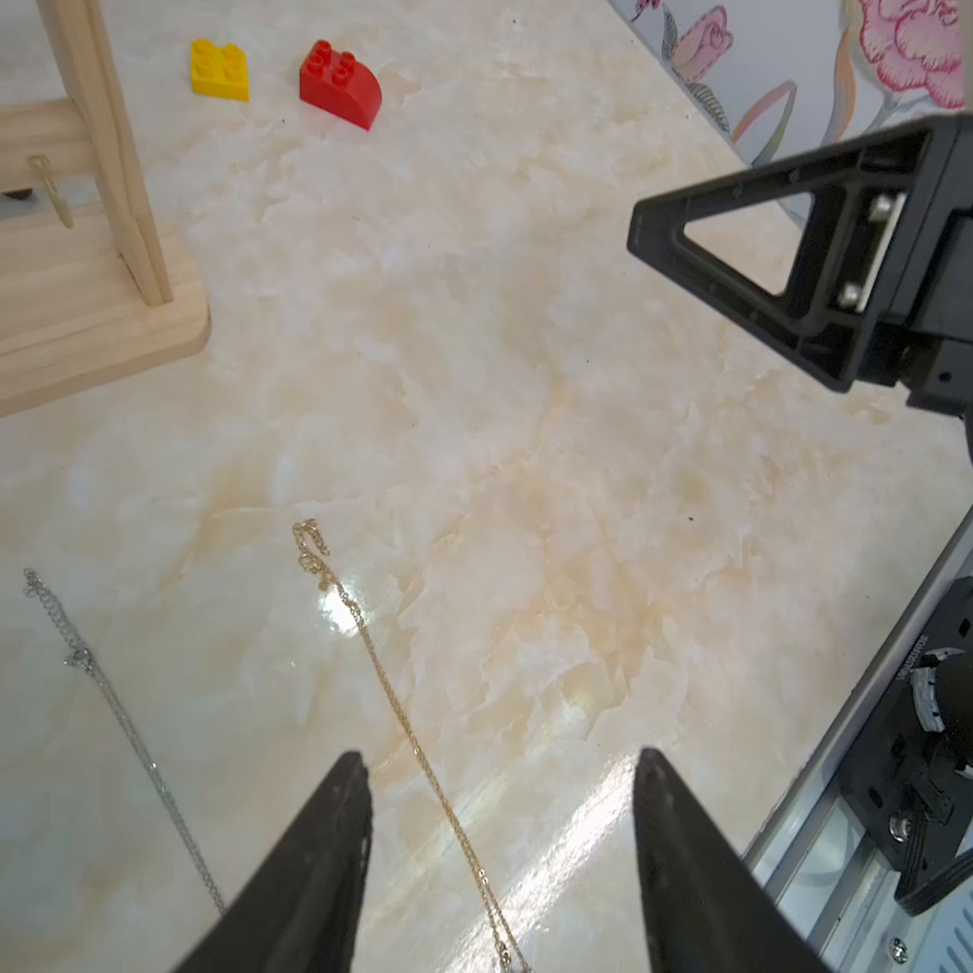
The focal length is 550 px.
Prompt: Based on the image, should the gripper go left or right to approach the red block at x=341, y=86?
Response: left

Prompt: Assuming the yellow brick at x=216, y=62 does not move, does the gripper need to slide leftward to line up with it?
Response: yep

